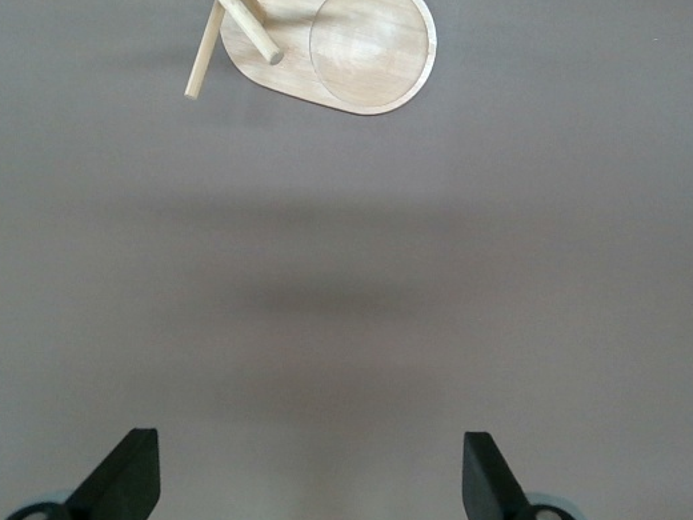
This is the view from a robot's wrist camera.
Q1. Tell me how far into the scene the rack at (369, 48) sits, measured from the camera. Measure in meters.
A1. around 0.501m

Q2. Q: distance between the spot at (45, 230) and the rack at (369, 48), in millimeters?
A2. around 398mm

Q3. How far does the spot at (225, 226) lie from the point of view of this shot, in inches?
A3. around 22.2in

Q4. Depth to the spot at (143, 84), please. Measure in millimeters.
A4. around 520mm

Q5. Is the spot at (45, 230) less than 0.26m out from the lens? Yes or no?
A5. no

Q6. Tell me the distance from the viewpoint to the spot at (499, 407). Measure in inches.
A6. around 25.0in

